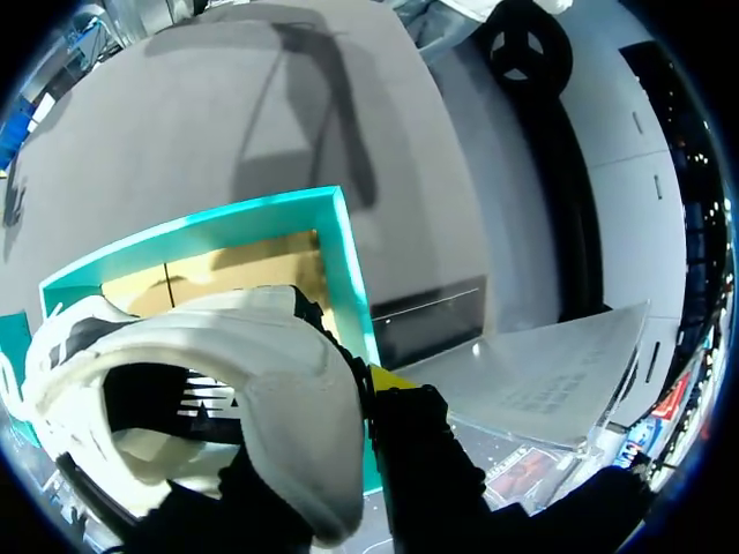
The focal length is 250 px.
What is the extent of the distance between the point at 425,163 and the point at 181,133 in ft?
1.280

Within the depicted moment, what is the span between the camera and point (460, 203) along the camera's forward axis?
0.371m

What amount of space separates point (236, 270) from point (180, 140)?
0.229m

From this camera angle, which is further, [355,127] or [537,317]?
[537,317]

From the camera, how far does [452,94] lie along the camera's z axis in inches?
49.77

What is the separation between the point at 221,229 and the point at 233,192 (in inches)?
4.85

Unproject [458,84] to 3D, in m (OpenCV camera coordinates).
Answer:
(0.722, -1.416, 1.286)

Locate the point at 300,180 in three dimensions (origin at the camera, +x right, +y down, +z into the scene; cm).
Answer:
(-8.0, -12.7, 30.1)

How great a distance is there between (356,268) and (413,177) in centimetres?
23.7

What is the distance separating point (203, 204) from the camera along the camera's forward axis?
264 millimetres

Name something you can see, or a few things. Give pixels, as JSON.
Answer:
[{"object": "heel collar", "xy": [278, 382]}]

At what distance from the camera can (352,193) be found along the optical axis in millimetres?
320

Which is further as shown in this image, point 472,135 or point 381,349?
point 472,135

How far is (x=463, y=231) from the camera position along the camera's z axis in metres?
0.372

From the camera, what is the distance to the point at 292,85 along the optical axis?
0.290 m

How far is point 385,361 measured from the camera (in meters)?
0.335

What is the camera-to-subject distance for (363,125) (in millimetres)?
323

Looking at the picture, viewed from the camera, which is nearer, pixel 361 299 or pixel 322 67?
pixel 361 299
